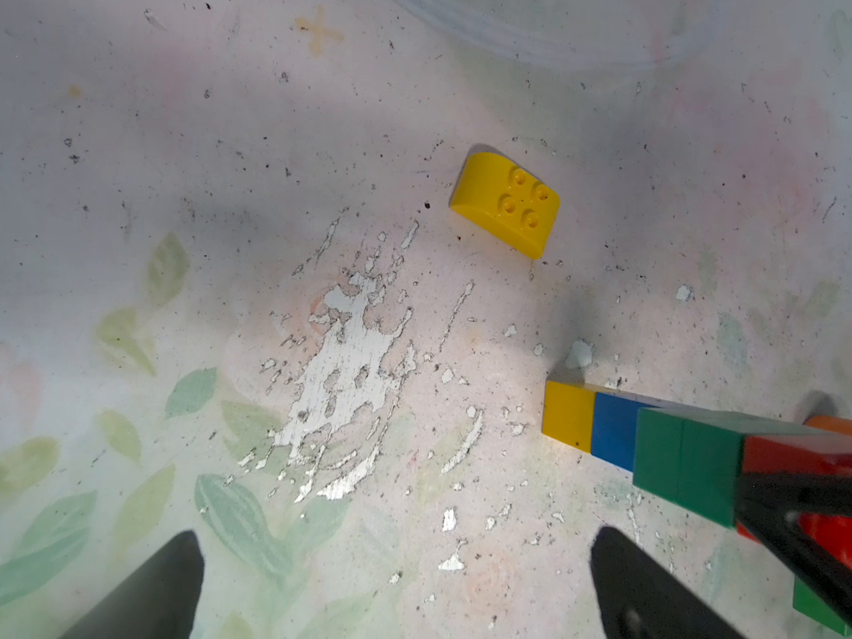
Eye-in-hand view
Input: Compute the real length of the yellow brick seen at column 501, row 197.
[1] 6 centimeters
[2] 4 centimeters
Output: 1
